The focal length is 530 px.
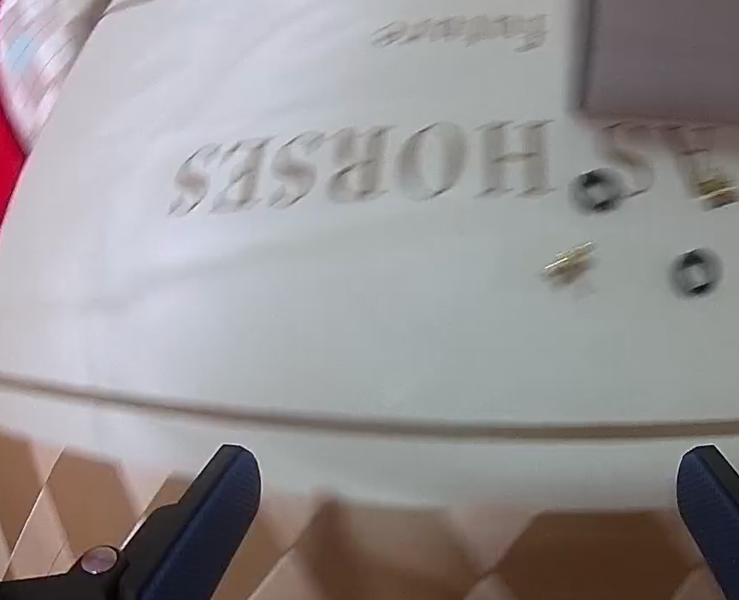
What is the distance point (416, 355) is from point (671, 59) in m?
0.119

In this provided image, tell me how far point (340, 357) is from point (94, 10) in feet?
1.112

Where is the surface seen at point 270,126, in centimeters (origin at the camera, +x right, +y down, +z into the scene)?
(-4.1, -6.8, 19.8)

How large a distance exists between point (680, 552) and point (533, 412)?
0.061m

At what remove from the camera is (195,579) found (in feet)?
0.267

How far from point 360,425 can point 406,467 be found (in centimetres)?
1.9

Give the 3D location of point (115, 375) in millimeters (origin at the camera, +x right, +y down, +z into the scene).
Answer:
(-100, 28, 185)

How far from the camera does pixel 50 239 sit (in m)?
0.220

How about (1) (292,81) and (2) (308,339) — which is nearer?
(2) (308,339)

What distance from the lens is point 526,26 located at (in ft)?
0.592

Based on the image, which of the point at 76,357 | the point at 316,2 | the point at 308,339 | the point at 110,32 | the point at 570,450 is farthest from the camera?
the point at 110,32

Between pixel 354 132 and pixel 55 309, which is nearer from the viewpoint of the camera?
pixel 354 132

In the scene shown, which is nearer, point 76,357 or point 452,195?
point 452,195

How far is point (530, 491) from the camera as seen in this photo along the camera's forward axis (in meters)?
0.134

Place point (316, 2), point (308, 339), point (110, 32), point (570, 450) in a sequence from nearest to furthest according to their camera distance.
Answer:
1. point (570, 450)
2. point (308, 339)
3. point (316, 2)
4. point (110, 32)

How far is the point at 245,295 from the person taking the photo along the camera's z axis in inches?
6.98

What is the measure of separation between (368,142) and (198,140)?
78 mm

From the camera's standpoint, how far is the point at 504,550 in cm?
13.1

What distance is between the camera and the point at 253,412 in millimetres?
164

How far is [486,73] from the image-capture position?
17.8 cm

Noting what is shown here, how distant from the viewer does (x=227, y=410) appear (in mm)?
167

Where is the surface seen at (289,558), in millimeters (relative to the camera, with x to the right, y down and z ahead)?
(-27, 79, 147)

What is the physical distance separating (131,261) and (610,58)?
18.9 cm
